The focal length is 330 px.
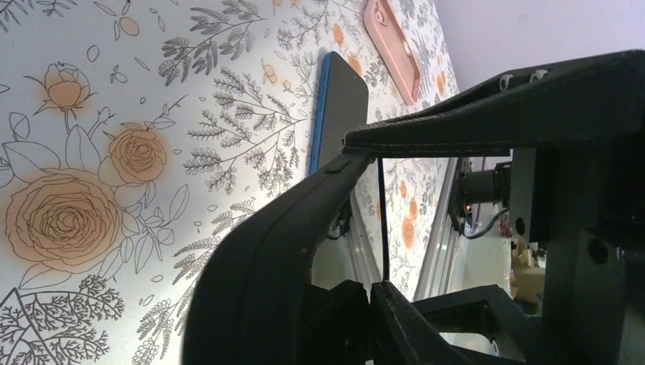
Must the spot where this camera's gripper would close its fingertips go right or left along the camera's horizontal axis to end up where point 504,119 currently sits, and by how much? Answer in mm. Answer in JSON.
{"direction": "right", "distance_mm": 48}

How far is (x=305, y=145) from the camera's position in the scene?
0.883 feet

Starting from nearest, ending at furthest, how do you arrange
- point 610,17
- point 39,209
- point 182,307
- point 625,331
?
point 625,331, point 39,209, point 182,307, point 610,17

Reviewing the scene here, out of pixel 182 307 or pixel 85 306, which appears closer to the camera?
pixel 85 306

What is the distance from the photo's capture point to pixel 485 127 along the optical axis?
0.093 metres

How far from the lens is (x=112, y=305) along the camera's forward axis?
14.2cm

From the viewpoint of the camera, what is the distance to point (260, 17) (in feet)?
0.799

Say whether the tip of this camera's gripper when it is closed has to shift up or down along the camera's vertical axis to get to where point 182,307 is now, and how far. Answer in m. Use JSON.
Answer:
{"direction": "down", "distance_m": 0.030}

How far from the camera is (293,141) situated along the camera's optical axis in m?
0.258

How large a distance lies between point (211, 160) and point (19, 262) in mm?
97

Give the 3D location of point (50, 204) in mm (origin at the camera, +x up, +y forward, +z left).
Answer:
(-9, 129, 109)

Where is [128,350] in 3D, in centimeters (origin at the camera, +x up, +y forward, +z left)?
(-7.5, 14.5, 8.7)

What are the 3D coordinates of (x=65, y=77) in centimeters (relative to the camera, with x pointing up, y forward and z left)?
(4.4, 13.8, 11.0)

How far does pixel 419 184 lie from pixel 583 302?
378mm

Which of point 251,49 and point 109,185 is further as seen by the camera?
point 251,49

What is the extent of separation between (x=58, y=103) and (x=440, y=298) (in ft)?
0.614

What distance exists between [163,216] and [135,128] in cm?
4.6

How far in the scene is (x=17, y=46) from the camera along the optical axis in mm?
127

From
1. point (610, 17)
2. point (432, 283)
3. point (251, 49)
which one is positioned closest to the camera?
point (251, 49)

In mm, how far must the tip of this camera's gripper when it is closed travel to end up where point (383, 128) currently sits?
56

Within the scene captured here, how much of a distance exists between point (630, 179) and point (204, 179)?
0.600ft

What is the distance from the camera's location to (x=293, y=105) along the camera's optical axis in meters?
0.262

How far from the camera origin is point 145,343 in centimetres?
15.1

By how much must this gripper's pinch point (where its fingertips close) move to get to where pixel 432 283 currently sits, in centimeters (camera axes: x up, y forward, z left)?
(-11.0, 37.1, -15.3)

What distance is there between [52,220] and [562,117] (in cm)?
17.8

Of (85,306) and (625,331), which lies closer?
(625,331)

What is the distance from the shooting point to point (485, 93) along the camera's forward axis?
126 mm
